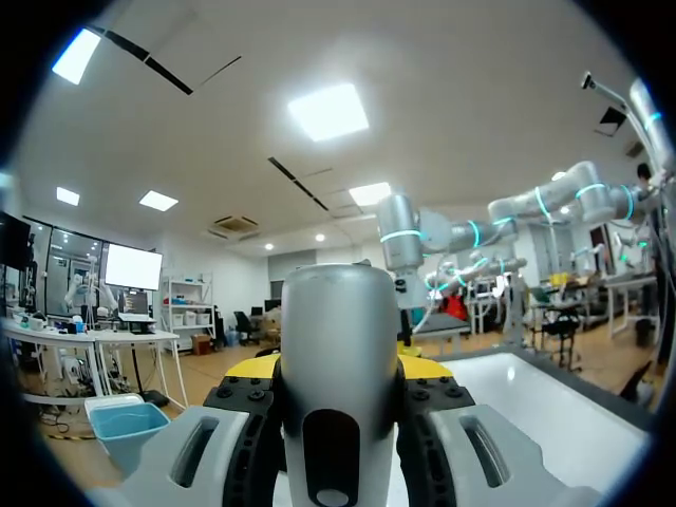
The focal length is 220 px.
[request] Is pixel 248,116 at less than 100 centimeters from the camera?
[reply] no
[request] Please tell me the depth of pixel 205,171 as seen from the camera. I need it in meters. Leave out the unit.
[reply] 2.271
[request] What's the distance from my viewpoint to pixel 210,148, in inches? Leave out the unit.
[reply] 74.9
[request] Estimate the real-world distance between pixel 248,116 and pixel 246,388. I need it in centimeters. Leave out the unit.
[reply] 224.9
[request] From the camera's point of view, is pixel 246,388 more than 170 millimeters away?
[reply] no
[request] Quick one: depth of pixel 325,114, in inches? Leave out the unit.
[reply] 66.0
